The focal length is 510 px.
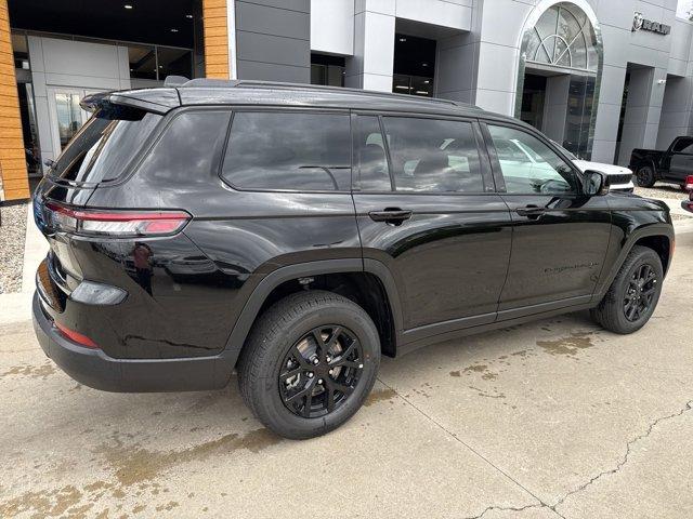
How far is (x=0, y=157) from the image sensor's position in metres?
9.74

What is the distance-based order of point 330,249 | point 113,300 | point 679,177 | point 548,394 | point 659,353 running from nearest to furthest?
point 113,300, point 330,249, point 548,394, point 659,353, point 679,177

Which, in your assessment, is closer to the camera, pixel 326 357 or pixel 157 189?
pixel 157 189

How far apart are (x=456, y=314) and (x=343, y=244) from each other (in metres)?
1.05

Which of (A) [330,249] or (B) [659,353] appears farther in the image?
(B) [659,353]

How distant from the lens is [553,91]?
17.6 m

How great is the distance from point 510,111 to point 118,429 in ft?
48.5

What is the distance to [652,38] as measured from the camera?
19.2 metres

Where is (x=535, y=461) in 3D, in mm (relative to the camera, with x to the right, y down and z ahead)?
(987, 1055, 2682)

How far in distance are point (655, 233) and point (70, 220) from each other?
430cm

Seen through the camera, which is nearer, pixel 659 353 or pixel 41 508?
pixel 41 508

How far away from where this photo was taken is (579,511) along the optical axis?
2.32 metres

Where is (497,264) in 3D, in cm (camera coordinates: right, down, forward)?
(99, 3, 338)

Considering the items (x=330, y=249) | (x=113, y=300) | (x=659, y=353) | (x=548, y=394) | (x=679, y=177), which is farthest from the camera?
(x=679, y=177)

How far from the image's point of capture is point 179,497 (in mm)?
2369

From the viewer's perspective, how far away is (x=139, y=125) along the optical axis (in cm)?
238

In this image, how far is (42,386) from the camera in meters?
3.41

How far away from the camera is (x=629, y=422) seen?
306 centimetres

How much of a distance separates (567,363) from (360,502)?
2.21 m

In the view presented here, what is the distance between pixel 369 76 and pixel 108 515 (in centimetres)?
1221

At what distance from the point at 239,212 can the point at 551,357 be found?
2.77 metres

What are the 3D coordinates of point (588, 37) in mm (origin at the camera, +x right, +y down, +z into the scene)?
(7957, -7316, 16875)

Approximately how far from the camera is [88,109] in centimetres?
293
